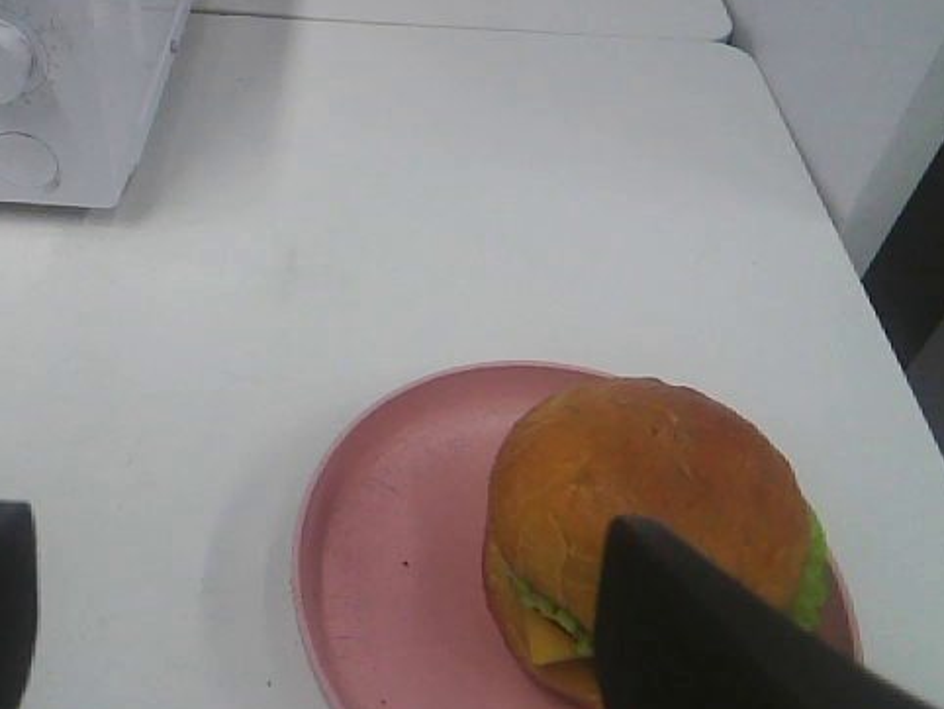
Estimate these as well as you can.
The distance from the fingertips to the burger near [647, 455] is 8.5 in.
